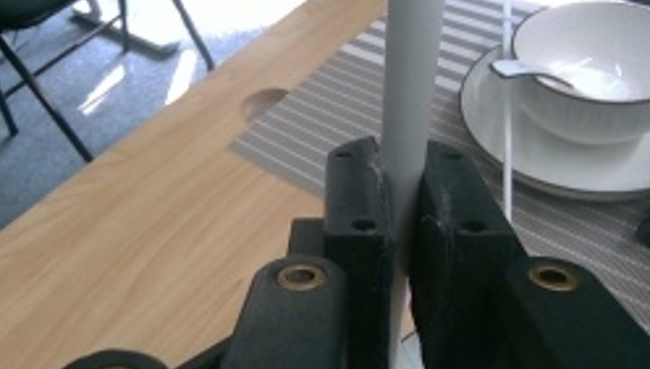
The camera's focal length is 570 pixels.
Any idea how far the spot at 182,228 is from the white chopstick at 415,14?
roughly 36.2 cm

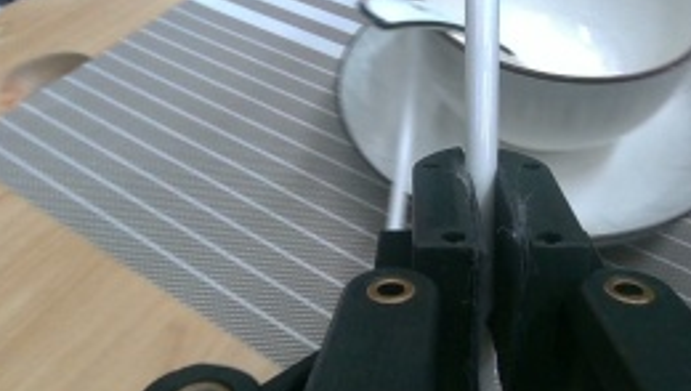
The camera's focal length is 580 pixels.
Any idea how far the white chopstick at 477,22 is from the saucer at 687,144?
roughly 19.7 cm

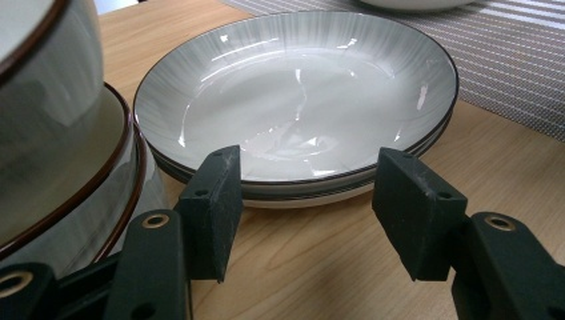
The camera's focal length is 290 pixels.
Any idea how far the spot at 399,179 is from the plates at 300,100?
roughly 12.4 cm

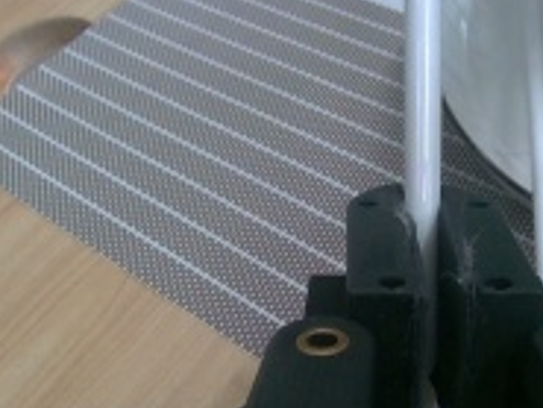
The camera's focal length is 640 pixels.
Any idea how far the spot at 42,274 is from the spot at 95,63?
roughly 10.0 cm

